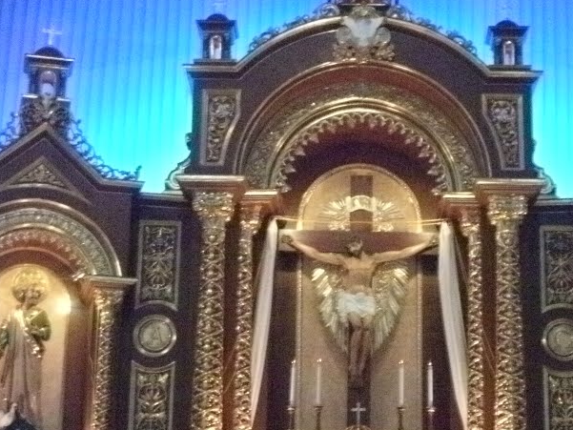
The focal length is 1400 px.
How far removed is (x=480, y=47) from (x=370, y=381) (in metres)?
3.96

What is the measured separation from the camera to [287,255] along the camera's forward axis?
13801 millimetres

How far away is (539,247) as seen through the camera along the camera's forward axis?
13.4 m

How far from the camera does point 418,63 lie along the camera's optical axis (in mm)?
13692

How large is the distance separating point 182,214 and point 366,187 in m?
1.88

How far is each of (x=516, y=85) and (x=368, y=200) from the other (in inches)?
72.5

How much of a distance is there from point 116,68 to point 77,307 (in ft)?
9.16

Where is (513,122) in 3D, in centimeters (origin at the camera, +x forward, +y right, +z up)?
(1350, 219, 89)

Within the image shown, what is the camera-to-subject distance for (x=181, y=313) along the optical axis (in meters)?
13.3

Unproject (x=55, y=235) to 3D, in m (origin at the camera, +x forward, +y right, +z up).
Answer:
(13.32, -2.16, -0.20)

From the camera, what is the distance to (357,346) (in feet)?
43.4

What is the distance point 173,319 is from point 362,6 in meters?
3.56

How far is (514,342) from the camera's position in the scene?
1283 cm

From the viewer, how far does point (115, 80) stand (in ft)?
48.6

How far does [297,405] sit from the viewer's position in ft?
43.8

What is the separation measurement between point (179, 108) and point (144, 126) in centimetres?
41

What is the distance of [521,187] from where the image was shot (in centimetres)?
1315

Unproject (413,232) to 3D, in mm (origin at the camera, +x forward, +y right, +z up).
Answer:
(13673, 1237, -167)
